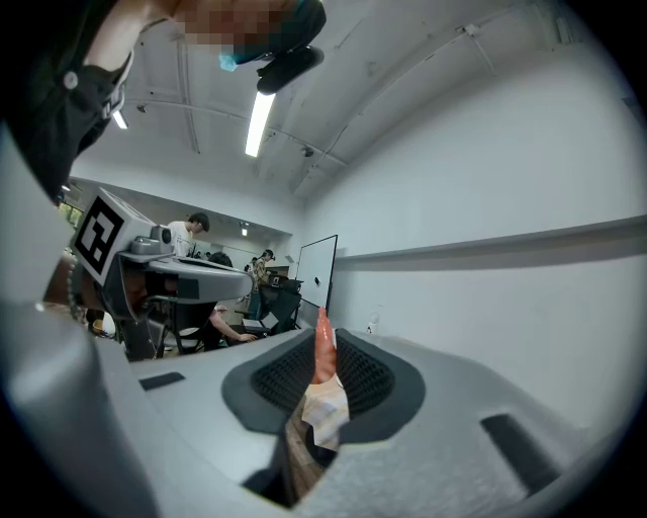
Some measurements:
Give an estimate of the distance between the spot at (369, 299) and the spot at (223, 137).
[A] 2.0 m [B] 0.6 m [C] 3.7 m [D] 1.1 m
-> [C]
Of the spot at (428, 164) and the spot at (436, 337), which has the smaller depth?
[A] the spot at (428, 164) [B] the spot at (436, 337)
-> [B]
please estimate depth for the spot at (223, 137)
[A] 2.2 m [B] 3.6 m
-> [A]
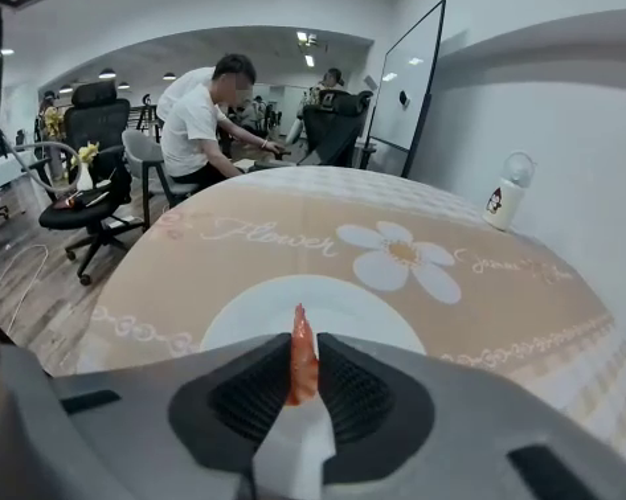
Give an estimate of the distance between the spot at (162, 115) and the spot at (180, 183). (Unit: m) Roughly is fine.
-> 0.6 m
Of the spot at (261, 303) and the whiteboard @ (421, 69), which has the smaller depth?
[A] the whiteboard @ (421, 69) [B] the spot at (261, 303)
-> [B]
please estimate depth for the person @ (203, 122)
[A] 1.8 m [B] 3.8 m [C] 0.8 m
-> [C]
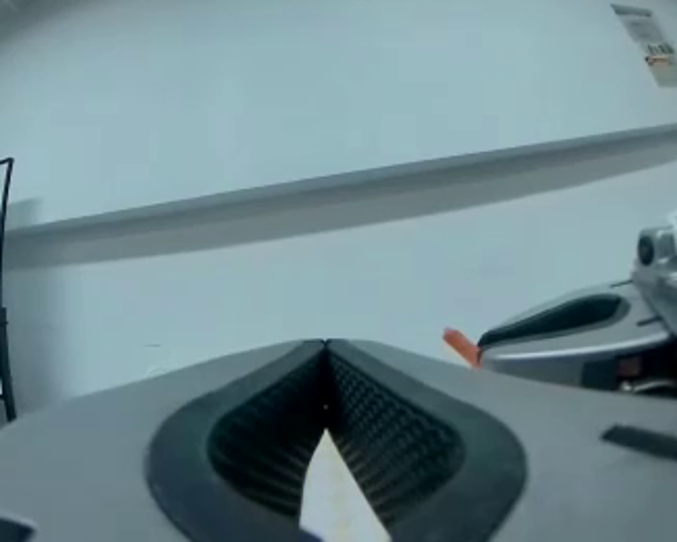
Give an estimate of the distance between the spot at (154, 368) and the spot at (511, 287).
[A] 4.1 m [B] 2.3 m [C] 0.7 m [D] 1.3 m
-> [D]
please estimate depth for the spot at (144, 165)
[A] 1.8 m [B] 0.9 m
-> [B]
